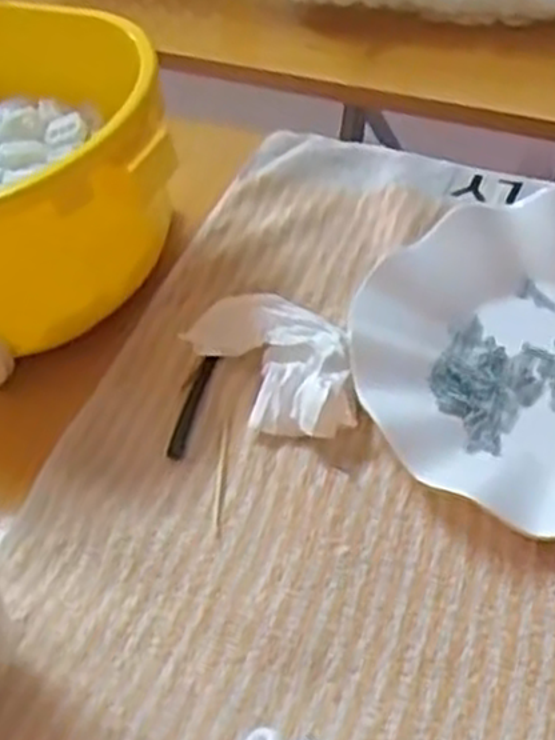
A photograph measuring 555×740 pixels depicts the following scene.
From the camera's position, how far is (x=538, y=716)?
1.036 feet

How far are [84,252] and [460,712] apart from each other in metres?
0.23

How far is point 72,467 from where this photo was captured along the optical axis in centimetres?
40.6

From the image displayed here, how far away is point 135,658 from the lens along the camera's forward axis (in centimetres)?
35.0

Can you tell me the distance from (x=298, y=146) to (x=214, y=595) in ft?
0.89

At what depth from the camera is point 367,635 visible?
0.34 meters

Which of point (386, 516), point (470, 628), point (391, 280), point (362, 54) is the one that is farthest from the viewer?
point (362, 54)

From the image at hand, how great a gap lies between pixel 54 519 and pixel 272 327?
11.8cm

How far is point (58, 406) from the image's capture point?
0.46 meters

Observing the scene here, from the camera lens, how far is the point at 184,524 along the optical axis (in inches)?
15.09

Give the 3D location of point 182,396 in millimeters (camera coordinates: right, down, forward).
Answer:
(-42, 11, 431)

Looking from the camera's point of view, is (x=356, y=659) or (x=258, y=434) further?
(x=258, y=434)

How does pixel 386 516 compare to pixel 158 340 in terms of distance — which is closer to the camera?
pixel 386 516

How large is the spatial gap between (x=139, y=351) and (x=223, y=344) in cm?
4.7

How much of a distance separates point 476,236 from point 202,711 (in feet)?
0.77

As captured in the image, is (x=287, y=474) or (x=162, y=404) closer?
(x=287, y=474)

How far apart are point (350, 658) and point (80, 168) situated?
21.0 cm

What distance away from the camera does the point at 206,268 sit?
0.47 meters

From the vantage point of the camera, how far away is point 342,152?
0.52 metres

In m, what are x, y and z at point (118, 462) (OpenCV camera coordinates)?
(-0.065, 0.038, 0.410)

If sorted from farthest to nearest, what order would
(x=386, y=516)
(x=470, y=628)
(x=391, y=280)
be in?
1. (x=391, y=280)
2. (x=386, y=516)
3. (x=470, y=628)

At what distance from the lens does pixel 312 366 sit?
404mm

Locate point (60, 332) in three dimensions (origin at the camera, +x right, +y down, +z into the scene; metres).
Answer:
(-0.096, -0.017, 0.438)
